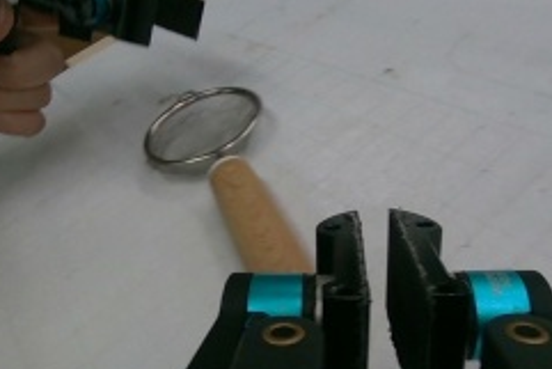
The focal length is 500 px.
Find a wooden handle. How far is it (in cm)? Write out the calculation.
Position in the image: (266, 241)
Endpoints: (232, 236), (279, 208)
Size in the image = sqrt((279 - 232)^2 + (236 - 208)^2) = 55 px
True size ≈ 2.3 cm
Depth = focal length * true size / size in the image = 500 * 2.3 / 55 = 20.9 cm
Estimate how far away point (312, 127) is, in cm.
26.7
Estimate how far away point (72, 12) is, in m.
0.23
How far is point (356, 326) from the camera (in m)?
0.07
